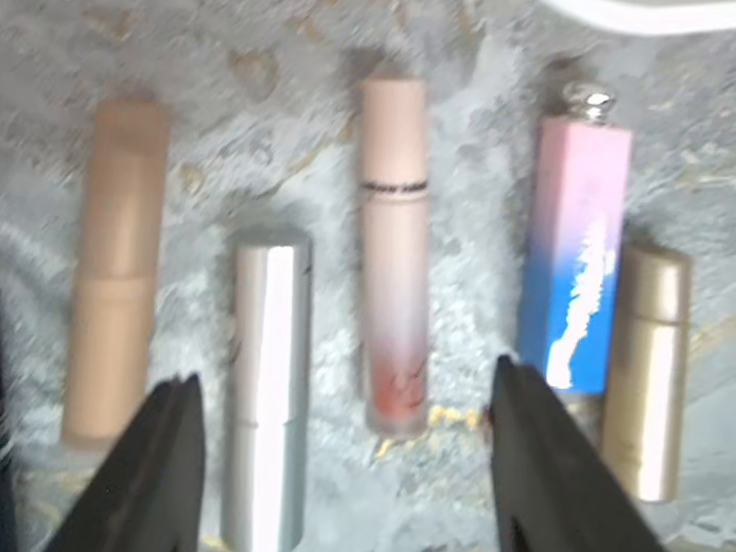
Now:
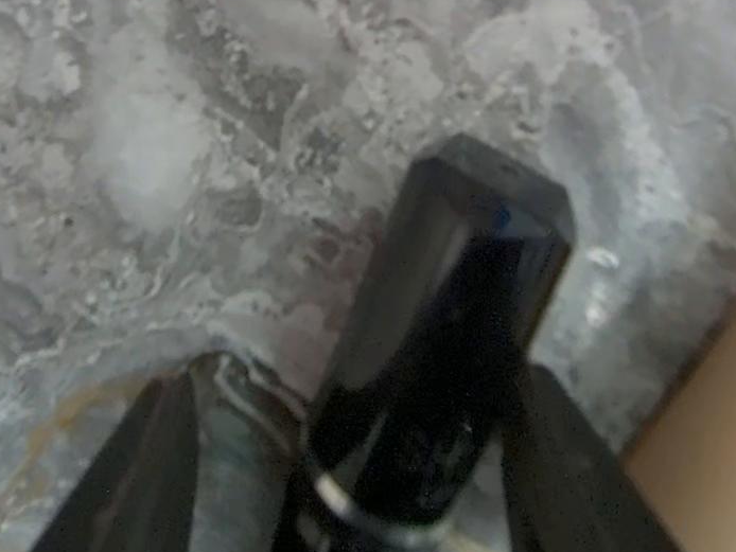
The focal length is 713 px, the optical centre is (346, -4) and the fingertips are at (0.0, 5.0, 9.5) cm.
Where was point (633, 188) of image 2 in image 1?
[36, 266]
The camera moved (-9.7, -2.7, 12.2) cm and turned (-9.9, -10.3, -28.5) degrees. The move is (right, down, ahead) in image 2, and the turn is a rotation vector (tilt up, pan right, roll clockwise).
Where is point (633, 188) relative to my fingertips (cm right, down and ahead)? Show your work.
In image 1: (36, 266)
Lens distortion: small
With the camera's turn undone = (36, 266) rotated by (9.9, 10.3, 28.5) degrees = (129, -7)
Shift in x = 129 - 633 = -504 px
Pixels from centre = 129 - 346 = -217 px
Depth = (focal length × move right - pixels from centre × move ahead) / shift = (713 × (-9.7) - (-217) × 12.2) / (-504) = (-6916.1 - (-2647.4)) / (-504) = -4268.7 / (-504) = 8.5 cm
Right of the camera ≈ 3.4 cm
Down from the camera ≈ 2.1 cm
Offset = (right, down, depth) - fingertips = (3.4, 2.1, 8.5) - (0.0, 5.0, 9.5) = (3.4, -2.9, -1.0) cm
Between the fingers? no
